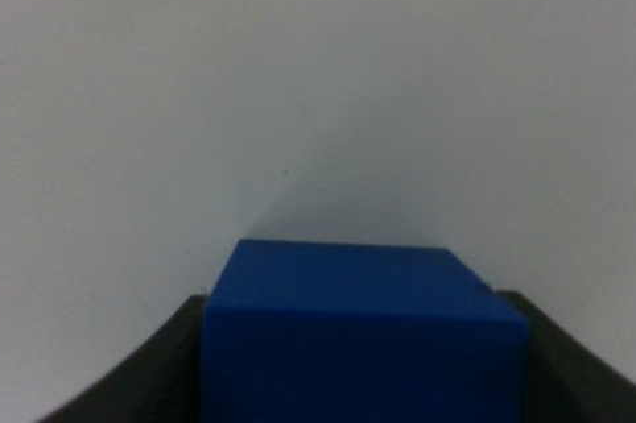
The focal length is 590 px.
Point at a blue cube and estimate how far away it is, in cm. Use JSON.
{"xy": [359, 332], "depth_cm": 9.7}
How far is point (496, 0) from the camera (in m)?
0.139
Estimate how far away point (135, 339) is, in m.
0.143
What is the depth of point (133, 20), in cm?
13.7
